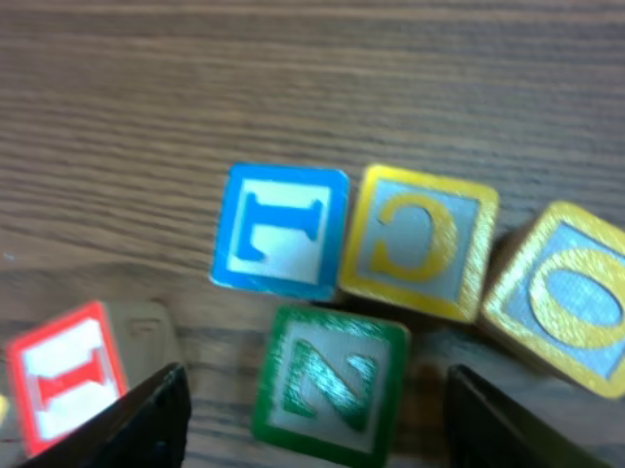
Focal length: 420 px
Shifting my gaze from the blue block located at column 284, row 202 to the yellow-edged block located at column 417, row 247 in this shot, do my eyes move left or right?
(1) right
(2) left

(1)

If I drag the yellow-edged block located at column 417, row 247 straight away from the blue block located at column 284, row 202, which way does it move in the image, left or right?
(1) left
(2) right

(2)

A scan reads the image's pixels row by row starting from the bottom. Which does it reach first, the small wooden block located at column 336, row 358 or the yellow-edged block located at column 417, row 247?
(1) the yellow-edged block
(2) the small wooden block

(2)

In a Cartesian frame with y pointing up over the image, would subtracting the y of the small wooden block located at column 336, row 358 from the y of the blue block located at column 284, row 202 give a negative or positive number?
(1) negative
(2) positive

(2)

